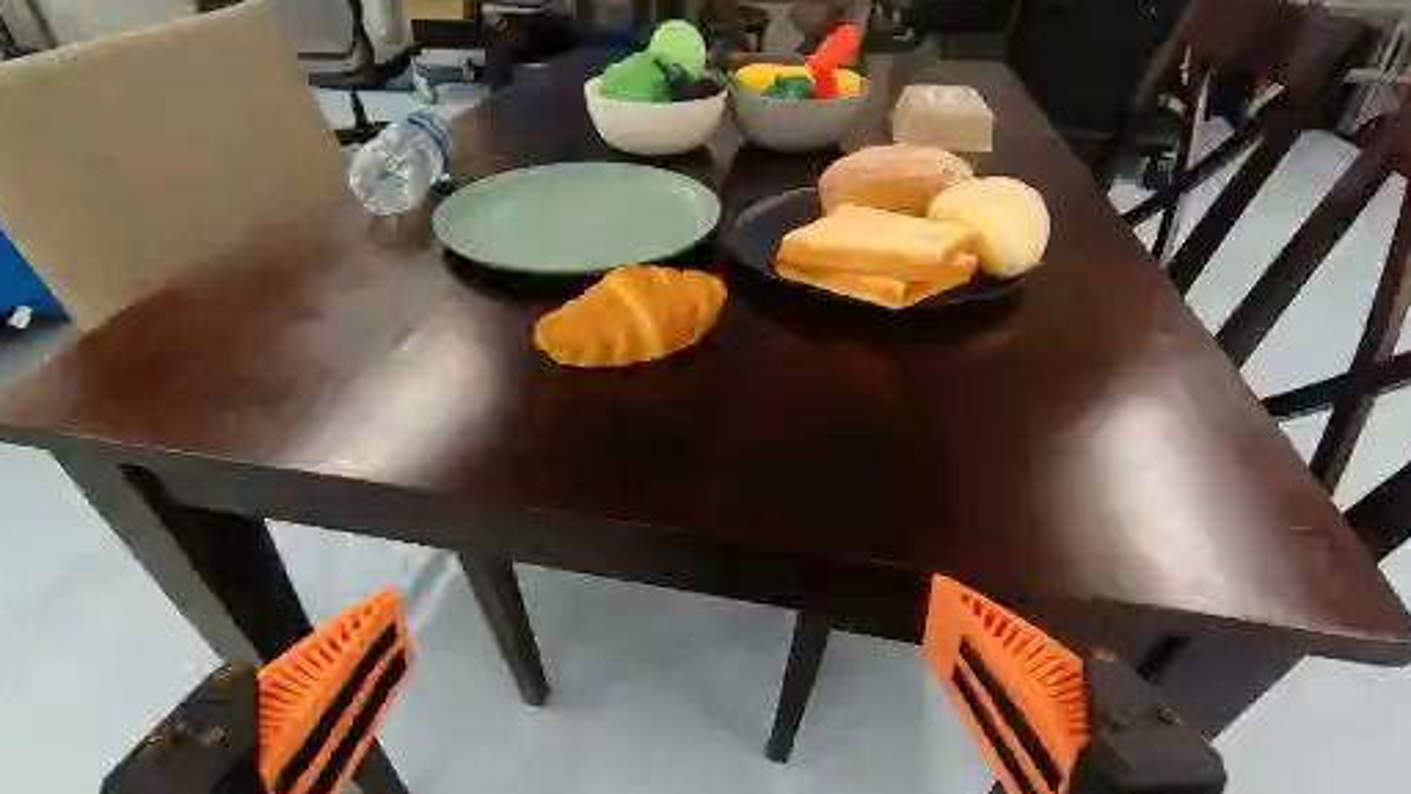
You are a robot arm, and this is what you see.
If the croissant were packed so it is in the same image column as the sandwich, would that mean pushing it left?
=> no
From the camera's viewpoint, on which side of the sandwich is the croissant not located: left or right?
=> right
